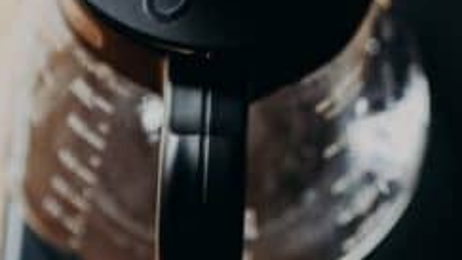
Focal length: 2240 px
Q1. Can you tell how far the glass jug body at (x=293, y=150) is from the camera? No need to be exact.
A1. ~24 in

